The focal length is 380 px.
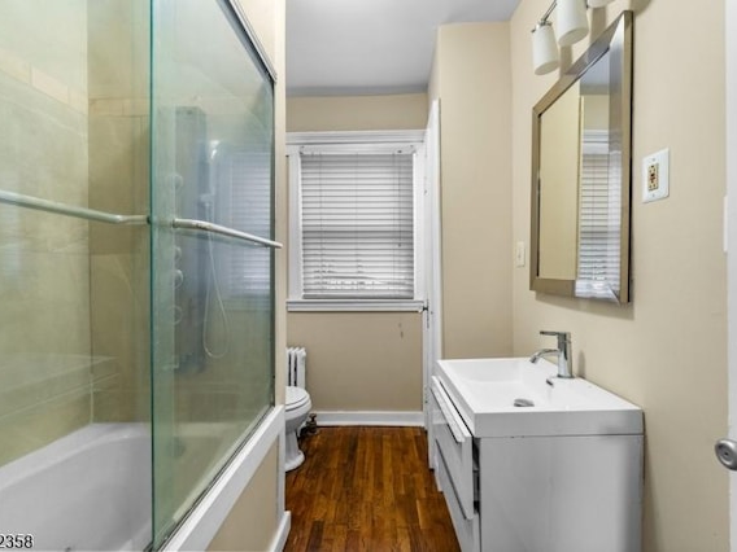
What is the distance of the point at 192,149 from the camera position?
3.59 ft

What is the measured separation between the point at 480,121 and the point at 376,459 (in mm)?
2076

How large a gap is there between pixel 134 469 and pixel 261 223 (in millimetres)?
902

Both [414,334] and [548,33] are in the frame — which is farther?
[414,334]

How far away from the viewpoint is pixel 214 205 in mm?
1206

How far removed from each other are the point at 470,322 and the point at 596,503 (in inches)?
42.4

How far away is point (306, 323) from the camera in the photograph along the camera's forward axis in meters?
2.91

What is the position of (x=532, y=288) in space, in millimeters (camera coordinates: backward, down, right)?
(-1714, 57, 748)

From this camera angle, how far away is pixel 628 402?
1098mm

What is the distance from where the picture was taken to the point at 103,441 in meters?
1.24

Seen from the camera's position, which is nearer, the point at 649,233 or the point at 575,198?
the point at 649,233

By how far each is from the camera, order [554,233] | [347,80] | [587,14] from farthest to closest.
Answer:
[347,80] > [554,233] > [587,14]

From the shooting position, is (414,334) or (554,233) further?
(414,334)

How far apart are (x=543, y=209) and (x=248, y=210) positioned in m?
1.23

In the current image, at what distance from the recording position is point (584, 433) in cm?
104

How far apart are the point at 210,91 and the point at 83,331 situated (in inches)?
35.2

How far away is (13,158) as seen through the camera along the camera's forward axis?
1.07 m

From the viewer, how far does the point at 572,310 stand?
4.69ft

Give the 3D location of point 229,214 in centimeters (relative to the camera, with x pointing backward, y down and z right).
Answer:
(-129, -21, -46)

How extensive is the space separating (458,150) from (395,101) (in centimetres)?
104

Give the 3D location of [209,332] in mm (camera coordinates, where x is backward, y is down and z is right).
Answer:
(-1186, 174, -487)

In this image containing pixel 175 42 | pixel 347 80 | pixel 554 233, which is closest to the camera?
pixel 175 42

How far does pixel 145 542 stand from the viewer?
0.84 metres
